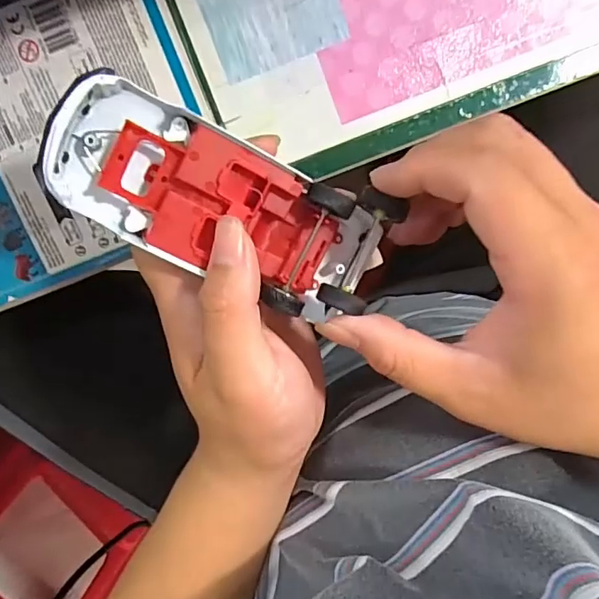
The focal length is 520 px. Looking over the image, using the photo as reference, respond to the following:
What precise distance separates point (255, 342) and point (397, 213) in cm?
7.5

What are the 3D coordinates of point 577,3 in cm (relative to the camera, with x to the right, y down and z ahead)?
(14.9, -15.9, 27.8)

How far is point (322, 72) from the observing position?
0.280m

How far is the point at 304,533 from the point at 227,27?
0.264m

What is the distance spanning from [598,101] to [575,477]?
299mm

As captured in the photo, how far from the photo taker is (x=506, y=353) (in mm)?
181

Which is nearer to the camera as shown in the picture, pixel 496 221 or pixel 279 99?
pixel 496 221

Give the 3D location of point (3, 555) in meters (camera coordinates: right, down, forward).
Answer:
(-0.615, 0.531, 1.076)

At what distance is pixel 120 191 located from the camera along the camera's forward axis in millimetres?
193

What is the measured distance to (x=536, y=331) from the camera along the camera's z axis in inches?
6.65

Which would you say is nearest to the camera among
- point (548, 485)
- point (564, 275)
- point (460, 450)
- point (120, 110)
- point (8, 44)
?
point (564, 275)

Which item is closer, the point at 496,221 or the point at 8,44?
the point at 496,221

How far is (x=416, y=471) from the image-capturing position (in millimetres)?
249

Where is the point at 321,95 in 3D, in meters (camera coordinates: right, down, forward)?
(0.012, -0.111, 0.282)

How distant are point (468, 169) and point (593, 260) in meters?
0.049

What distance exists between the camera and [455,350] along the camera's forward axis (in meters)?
0.193

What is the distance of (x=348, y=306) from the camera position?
0.202 m

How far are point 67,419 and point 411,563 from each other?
321 mm

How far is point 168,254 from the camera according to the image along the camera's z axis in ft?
0.646

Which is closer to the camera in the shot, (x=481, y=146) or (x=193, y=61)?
(x=481, y=146)

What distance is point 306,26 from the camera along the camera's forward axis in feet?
0.902

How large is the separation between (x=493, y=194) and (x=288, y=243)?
0.288 feet

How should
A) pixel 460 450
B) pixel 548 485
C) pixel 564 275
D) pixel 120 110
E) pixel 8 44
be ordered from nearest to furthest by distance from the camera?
pixel 564 275 → pixel 120 110 → pixel 548 485 → pixel 460 450 → pixel 8 44
